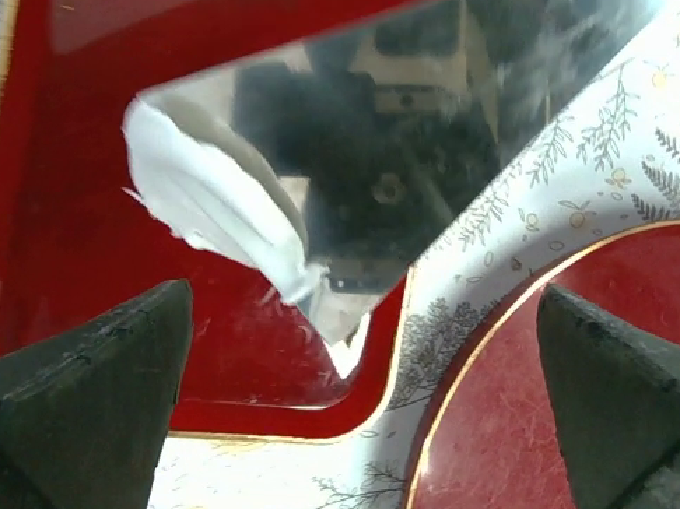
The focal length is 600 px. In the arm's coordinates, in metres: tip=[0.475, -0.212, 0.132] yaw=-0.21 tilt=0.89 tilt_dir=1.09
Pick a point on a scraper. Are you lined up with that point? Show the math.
Scraper: pixel (375, 116)
Where the gripper would land if lowered vertically: (353, 293)
Offset right in the picture ≈ 0.000 m
Offset up in the picture ≈ 0.043 m
Picture right, in the arm's axes = (cos(yaw), sin(yaw)) = (cos(-0.21), sin(-0.21)) = (0.978, -0.208)
Picture up, in the arm's axes = (-sin(yaw), cos(yaw)) = (0.208, 0.978)
Move = offset right × picture right + offset up × picture up = 0.000 × (0.978, -0.208) + 0.043 × (0.208, 0.978) = (0.009, 0.042) m
New position = tip + move = (0.475, -0.212) + (0.009, 0.042) = (0.484, -0.170) m
Distance to move = √(0.009² + 0.042²) = 0.043 m
Lined up (within 0.02 m)? 0.043 ≥ 0.02, so no
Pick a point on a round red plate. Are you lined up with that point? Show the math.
Round red plate: pixel (663, 273)
Where the gripper would land if lowered vertically: (353, 293)
Offset right in the picture ≈ 0.205 m
Offset up in the picture ≈ -0.013 m, after correcting for the viewing angle (in raw pixels, the point is above the landing spot)
Picture right, in the arm's axes = (cos(yaw), sin(yaw)) = (cos(-0.21), sin(-0.21)) = (0.978, -0.208)
Picture up, in the arm's axes = (-sin(yaw), cos(yaw)) = (0.208, 0.978)
Move = offset right × picture right + offset up × picture up = 0.205 × (0.978, -0.208) + (-0.013) × (0.208, 0.978) = (0.198, -0.055) m
New position = tip + move = (0.475, -0.212) + (0.198, -0.055) = (0.673, -0.267) m
Distance to move = √(0.198² + (-0.055)²) = 0.205 m
Lined up (within 0.02 m)? 0.205 ≥ 0.02, so no
